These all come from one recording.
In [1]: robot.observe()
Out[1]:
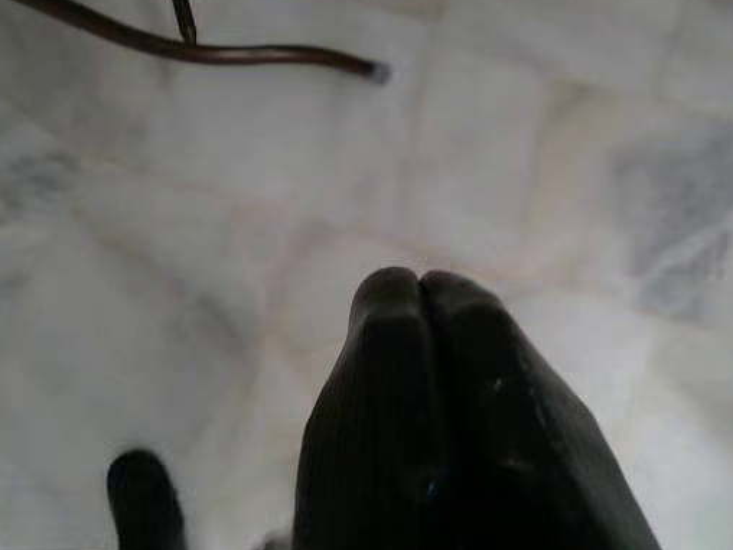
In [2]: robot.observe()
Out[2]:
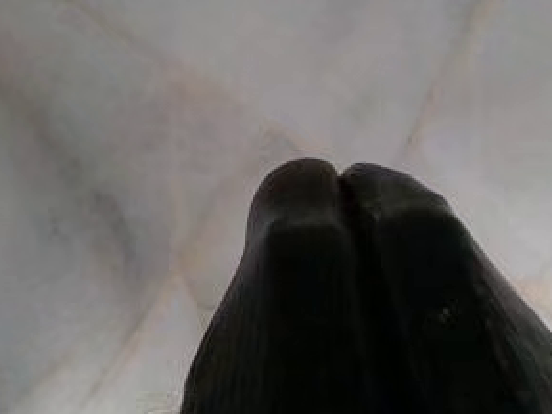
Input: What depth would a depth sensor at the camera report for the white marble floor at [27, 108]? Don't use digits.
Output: Sixty-six centimetres.
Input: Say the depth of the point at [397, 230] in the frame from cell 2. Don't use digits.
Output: Seven centimetres.
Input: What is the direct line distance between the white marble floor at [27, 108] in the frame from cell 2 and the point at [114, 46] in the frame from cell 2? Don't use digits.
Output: Nine centimetres.
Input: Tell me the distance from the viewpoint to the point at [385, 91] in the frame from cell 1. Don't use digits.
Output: Seventy-three centimetres.
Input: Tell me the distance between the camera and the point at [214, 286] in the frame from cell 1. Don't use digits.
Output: Sixty-eight centimetres.
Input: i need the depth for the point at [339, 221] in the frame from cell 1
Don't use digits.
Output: Sixty-eight centimetres.
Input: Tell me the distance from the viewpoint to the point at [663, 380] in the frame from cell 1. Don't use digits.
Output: Sixty-three centimetres.
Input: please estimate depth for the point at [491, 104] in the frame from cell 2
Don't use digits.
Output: Sixty-five centimetres.
